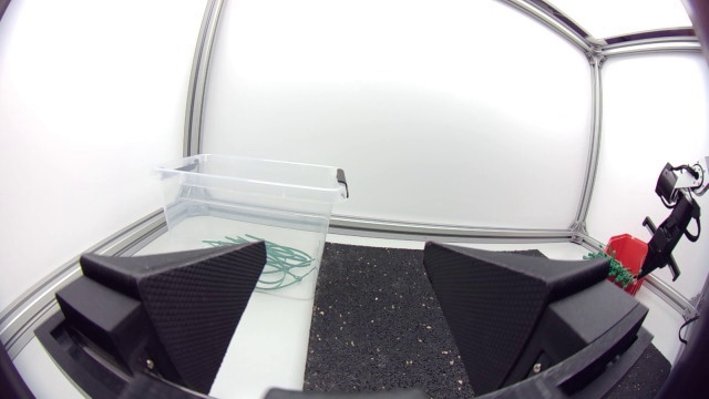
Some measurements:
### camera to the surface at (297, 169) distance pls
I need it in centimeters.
Its depth is about 45.0 centimeters.

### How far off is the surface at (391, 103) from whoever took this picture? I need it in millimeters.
Approximately 589 millimeters.

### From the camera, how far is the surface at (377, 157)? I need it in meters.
0.616 meters from the camera.

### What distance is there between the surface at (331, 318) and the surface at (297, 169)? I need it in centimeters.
Estimated: 26.4 centimeters.

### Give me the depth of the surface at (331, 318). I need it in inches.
It's about 11.4 inches away.

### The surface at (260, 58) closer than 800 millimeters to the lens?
yes

